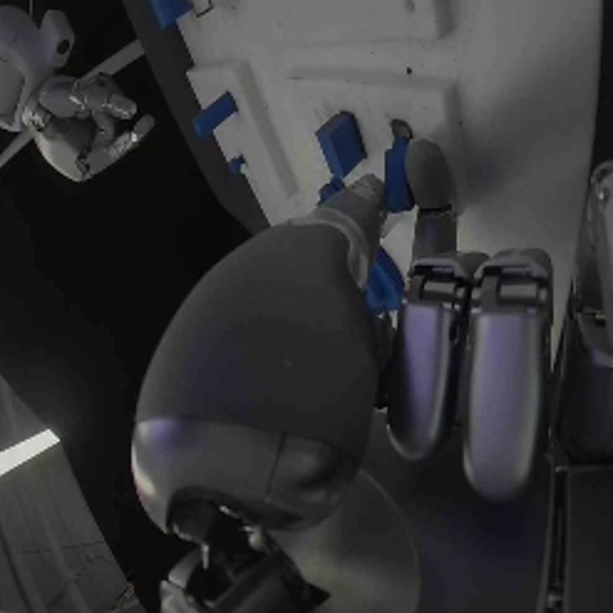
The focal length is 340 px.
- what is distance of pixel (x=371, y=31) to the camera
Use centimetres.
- 10.9 cm
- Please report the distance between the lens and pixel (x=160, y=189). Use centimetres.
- 105.9 cm
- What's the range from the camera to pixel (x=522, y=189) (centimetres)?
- 10.8 cm
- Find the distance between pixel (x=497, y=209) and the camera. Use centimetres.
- 12.5 cm
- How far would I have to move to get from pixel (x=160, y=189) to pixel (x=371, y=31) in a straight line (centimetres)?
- 110.0 cm
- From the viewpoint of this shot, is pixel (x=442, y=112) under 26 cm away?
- yes
